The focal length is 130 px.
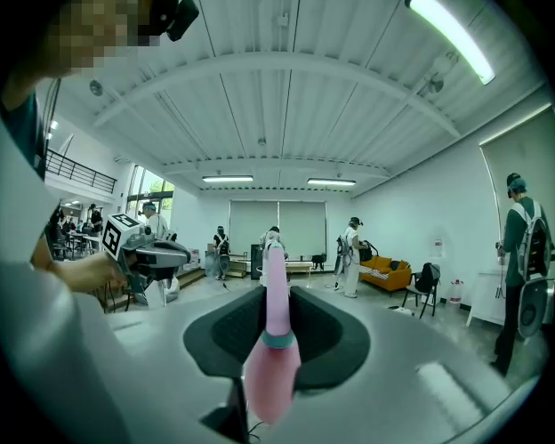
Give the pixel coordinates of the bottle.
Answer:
(277,340)

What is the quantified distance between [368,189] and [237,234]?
4.920 metres

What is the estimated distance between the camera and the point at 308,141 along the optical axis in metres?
2.205

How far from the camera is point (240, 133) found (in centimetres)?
200.8

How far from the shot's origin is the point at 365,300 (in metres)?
2.356

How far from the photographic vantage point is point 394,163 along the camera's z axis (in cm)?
255.0

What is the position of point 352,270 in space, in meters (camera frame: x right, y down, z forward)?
(1.625, 1.044, 2.607)

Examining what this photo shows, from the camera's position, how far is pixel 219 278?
151.83 inches

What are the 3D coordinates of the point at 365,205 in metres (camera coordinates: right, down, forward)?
(3.142, -0.562, 4.255)

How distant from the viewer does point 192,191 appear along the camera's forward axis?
4.296 metres

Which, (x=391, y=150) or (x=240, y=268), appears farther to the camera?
(x=240, y=268)

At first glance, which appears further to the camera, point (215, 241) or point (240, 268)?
point (240, 268)

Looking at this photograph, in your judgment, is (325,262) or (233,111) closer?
(233,111)

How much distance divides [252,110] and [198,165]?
1966mm

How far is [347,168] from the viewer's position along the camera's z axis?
2.852 m

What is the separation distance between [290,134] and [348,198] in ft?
13.317

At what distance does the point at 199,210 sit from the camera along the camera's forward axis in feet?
15.963

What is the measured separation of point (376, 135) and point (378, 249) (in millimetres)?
3322
